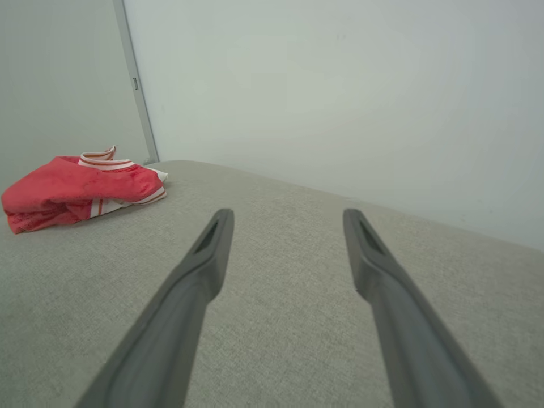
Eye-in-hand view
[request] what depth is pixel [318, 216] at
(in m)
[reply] 0.379m
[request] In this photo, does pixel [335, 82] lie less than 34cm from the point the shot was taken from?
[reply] No
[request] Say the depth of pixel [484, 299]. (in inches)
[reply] 9.3in
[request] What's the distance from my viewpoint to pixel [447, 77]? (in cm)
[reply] 42.4cm
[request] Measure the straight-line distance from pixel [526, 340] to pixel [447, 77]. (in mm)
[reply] 396mm
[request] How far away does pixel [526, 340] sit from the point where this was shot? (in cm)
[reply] 19.8cm
